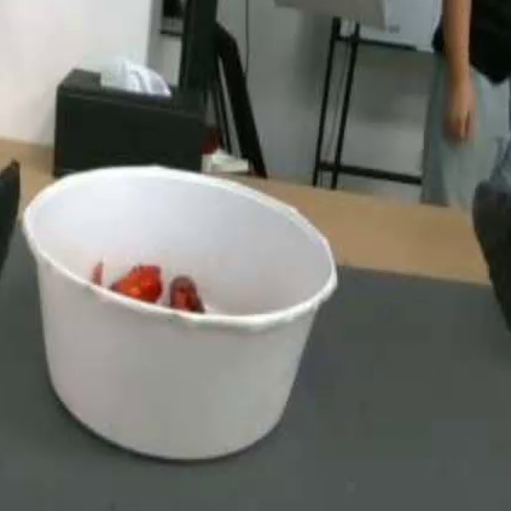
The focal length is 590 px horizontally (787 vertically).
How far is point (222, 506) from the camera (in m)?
0.371
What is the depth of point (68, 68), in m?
0.897
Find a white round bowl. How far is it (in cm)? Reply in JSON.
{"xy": [178, 327], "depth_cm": 35.2}
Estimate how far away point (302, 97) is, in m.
3.036
